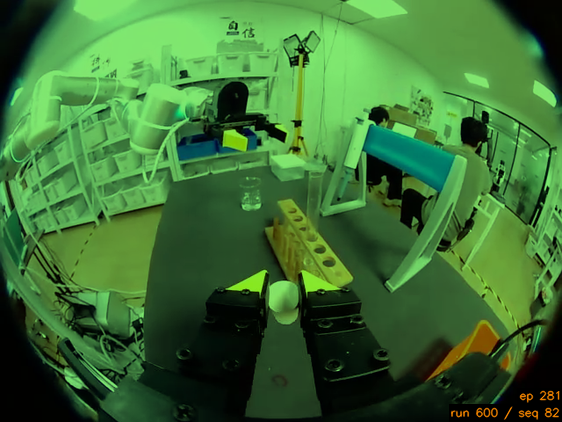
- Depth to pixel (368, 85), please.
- 2484 mm
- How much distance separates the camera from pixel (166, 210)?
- 527 mm
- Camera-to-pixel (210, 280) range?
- 328 mm
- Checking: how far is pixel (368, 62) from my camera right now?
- 2239 mm
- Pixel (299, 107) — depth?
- 1786 mm
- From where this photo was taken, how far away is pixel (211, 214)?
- 521 mm
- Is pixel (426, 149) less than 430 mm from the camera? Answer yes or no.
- yes
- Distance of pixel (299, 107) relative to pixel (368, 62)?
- 1964 mm
